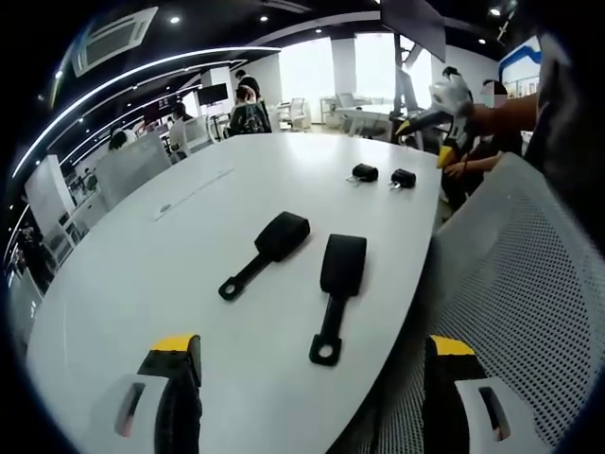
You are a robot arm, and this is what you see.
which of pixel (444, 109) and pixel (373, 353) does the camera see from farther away Pixel (444, 109).
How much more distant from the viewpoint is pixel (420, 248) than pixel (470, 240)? by 2.9in
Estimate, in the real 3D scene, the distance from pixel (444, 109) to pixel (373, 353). Looks like 17.2in.
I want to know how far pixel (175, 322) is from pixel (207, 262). About 4.1in.
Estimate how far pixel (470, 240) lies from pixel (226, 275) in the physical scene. Roughly 12.5in.
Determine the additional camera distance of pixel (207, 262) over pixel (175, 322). Around 2.9in deeper.
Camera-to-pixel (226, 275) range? About 10.0in from the camera.
